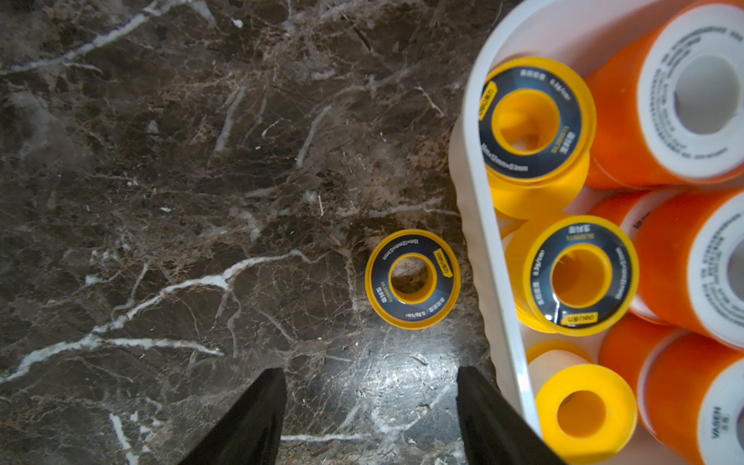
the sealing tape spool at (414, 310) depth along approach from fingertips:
2 inches
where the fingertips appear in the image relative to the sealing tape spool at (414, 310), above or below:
Below
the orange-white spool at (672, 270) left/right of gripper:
Right
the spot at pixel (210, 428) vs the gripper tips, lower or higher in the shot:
Lower
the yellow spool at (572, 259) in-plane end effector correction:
Right by 4 inches, then up by 1 inch
